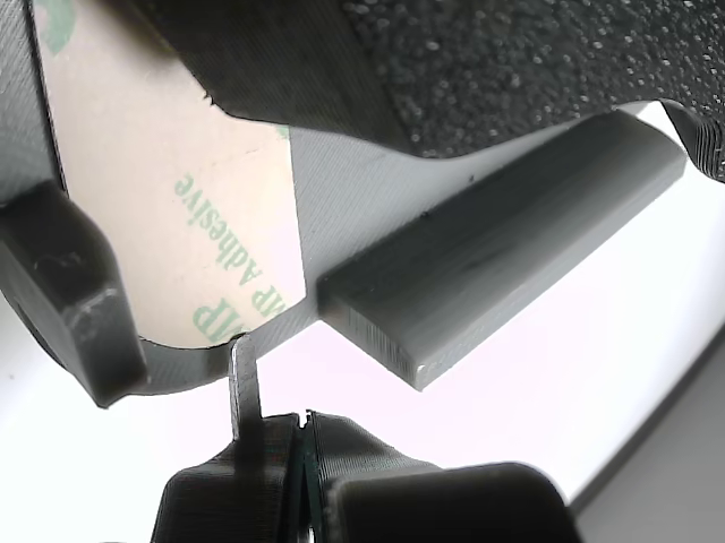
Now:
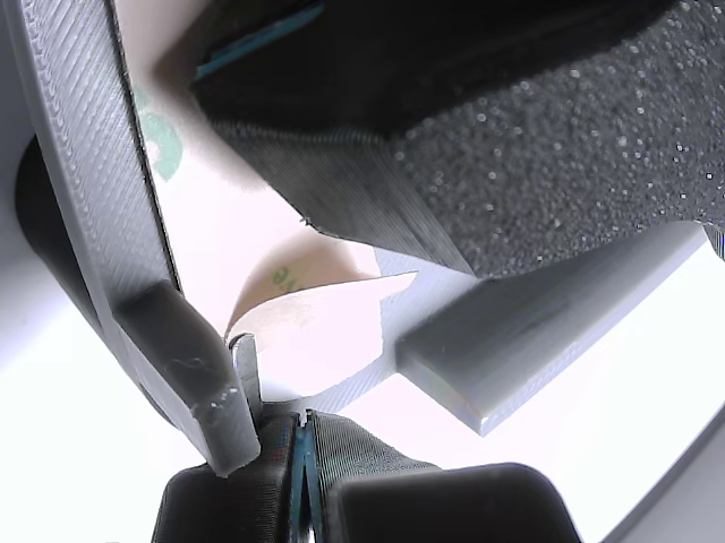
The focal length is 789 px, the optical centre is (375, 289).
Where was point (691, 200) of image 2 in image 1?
[675, 71]
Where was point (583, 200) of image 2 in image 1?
[549, 50]
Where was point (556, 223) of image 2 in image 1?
[515, 81]
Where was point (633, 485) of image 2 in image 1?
[570, 479]
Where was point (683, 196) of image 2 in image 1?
[666, 62]
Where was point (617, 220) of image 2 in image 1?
[588, 86]
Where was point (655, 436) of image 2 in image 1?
[593, 427]
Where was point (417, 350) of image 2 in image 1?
[342, 289]
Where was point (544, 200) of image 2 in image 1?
[501, 44]
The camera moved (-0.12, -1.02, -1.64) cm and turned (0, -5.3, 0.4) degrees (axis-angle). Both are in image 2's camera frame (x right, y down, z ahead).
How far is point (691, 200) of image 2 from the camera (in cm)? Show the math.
Same point in image 1: (675, 71)
Lens distortion: too large to triangulate
Estimated depth ≈ 7.5 cm
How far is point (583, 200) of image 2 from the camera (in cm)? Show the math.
Same point in image 1: (549, 50)
Lens distortion: too large to triangulate
Estimated depth ≈ 7.2 cm
